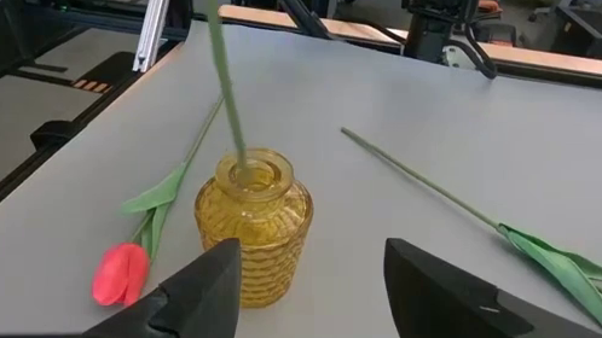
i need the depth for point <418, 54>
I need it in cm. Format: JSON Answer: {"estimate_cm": 57.3}
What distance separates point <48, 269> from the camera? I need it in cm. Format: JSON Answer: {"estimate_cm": 26.8}
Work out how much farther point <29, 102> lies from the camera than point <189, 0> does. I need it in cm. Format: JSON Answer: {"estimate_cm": 127.6}
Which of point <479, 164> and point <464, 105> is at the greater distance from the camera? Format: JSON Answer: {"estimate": "point <464, 105>"}
